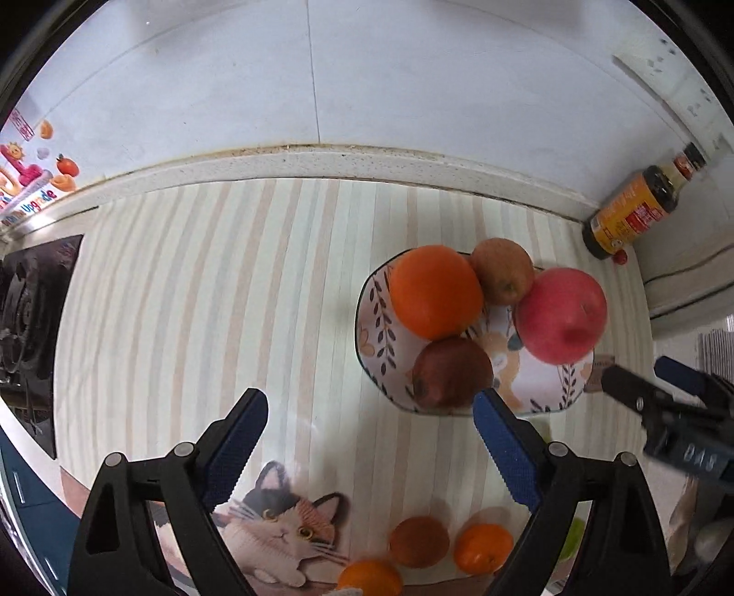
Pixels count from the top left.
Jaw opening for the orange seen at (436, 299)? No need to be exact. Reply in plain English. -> A gripper closing on the orange seen at (436, 299) needs an opening of about 72 mm.
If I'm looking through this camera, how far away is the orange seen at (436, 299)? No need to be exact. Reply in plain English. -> The orange seen at (436, 299) has a depth from the camera of 204 mm.
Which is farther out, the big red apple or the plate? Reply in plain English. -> Out of the big red apple and the plate, the one further from the camera is the plate.
